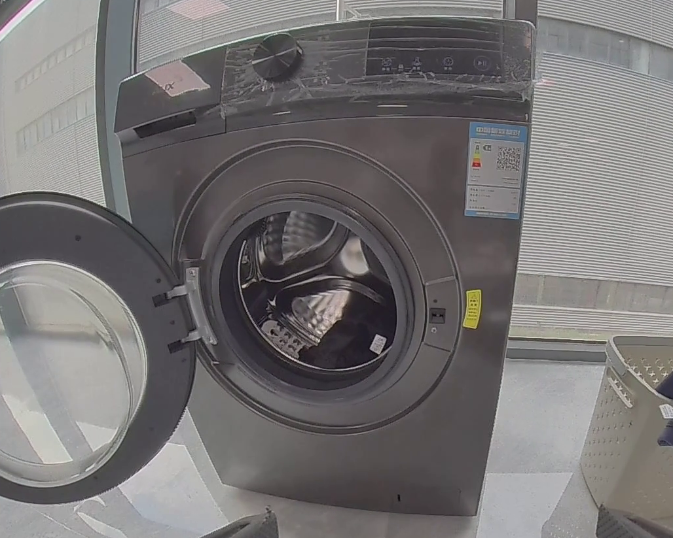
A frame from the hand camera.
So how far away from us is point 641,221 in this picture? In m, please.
Close to 0.910 m.
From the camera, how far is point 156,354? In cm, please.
Somewhere near 50.3 cm.
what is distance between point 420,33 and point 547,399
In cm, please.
Straight line: 101.6 cm.
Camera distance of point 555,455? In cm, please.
Roughly 64.2 cm from the viewpoint.
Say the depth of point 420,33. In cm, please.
The camera is 35.1 cm from point 420,33.
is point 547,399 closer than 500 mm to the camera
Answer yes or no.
no
